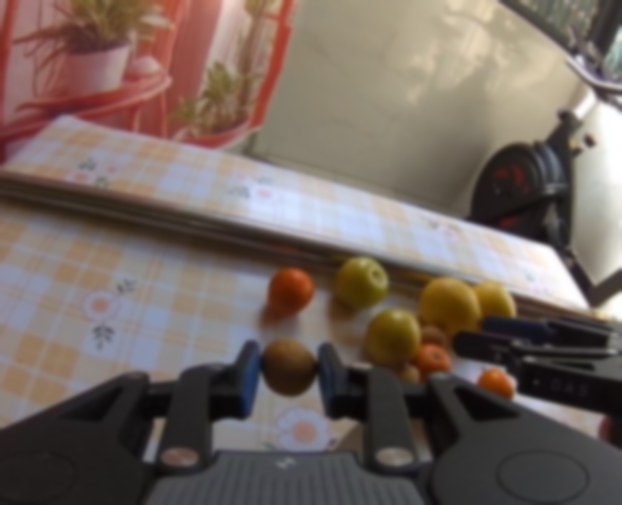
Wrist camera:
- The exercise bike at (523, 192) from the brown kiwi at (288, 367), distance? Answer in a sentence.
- Between the exercise bike at (523, 192) and the brown kiwi at (288, 367), the distance is 134.9 cm.
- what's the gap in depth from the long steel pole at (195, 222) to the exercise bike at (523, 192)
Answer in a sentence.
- With the long steel pole at (195, 222) set to zero depth, the exercise bike at (523, 192) sits at 86.4 cm.
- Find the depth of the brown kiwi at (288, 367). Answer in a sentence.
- Looking through the camera, the brown kiwi at (288, 367) is about 12.9 cm away.
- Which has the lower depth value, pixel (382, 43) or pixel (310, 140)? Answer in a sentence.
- Weighing pixel (382, 43) against pixel (310, 140) for camera distance, the nearer is pixel (382, 43).
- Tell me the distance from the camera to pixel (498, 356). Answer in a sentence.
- The camera is separated from pixel (498, 356) by 20.5 cm.
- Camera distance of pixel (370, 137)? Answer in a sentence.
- The camera is separated from pixel (370, 137) by 144.4 cm.
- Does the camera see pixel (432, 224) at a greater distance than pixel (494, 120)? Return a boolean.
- False
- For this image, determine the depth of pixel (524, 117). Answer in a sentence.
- The estimated depth of pixel (524, 117) from the camera is 139.3 cm.
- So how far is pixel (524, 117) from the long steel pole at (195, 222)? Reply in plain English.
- Straight-line distance, pixel (524, 117) to the long steel pole at (195, 222): 164.7 cm.
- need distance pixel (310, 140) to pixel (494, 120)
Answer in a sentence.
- The direct distance between pixel (310, 140) and pixel (494, 120) works out to 83.6 cm.
